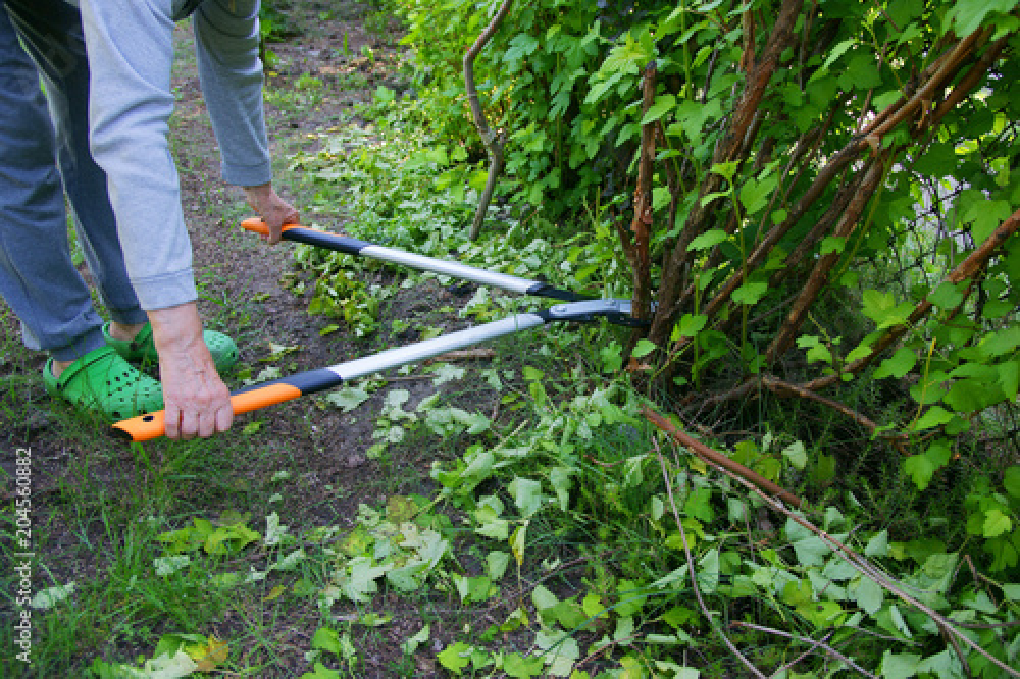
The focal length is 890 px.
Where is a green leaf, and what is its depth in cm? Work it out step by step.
Location: (972, 394)
Edge pixels: (943, 398), (1004, 394)
Size in the image = √((1004 − 943)² + (398 − 394)²) = 61 px
Real size ≈ 5.5 cm
Distance = focal length × real size / size in the image = 890 × 5.5 / 61 = 80.2 cm
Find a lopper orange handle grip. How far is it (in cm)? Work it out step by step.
Location: (237, 402)
Edge pixels: (117, 433), (300, 390)
Size in the image = √((300 − 117)² + (433 − 390)²) = 188 px
Real size ≈ 19.2 cm
Distance = focal length × real size / size in the image = 890 × 19.2 / 188 = 90.9 cm
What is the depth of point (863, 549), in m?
0.915
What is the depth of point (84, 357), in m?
1.144
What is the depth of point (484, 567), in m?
0.976
